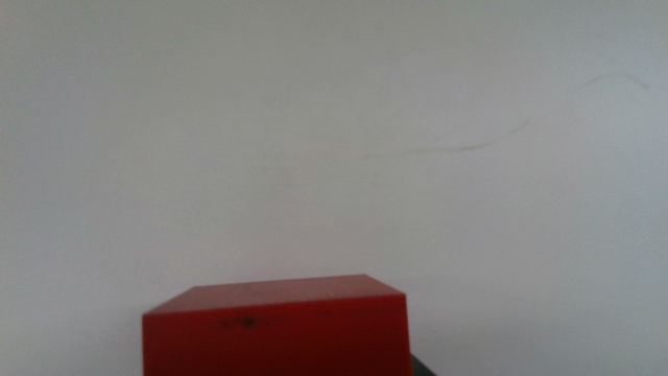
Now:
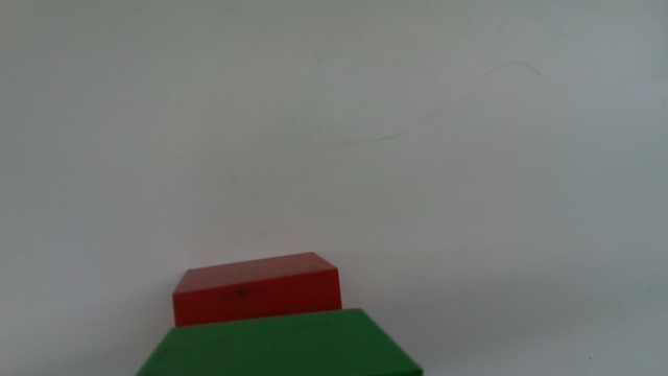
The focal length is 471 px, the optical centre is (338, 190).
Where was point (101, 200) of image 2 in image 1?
[94, 214]
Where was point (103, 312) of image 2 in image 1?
[81, 353]
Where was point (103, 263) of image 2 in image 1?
[87, 292]
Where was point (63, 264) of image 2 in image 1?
[40, 289]
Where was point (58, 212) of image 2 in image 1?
[42, 225]
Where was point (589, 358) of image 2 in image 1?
out of view
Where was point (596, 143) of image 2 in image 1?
out of view
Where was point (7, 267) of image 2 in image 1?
out of view
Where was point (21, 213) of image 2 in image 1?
out of view
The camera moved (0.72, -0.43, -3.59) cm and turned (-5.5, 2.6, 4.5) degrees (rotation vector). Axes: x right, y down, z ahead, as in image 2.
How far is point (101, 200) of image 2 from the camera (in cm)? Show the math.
Same point in image 1: (94, 214)
Lens distortion: small
Corrected for the turn = (94, 214) rotated by (5.5, -2.6, -4.5) degrees = (68, 189)
Disparity in x = 68 - 101 = -33 px
Pixels from centre = 68 - 338 = -270 px
Depth = (focal length * move right - pixels from centre * move ahead) / disparity = (471 * 0.72 - (-270) * (-3.59)) / (-33) = (339.12 - 969.3) / (-33) = -630.18 / (-33) = 19.1 cm
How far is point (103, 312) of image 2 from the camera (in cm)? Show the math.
Same point in image 1: (81, 353)
Lens distortion: small
Corrected for the turn = (81, 353) rotated by (5.5, -2.6, -4.5) degrees = (73, 327)
Disparity in x = 73 - 103 = -30 px
Pixels from centre = 73 - 338 = -265 px
Depth = (focal length * move right - pixels from centre * move ahead) / disparity = (471 * 0.72 - (-265) * (-3.59)) / (-30) = (339.12 - 951.35) / (-30) = -612.23 / (-30) = 20.4 cm
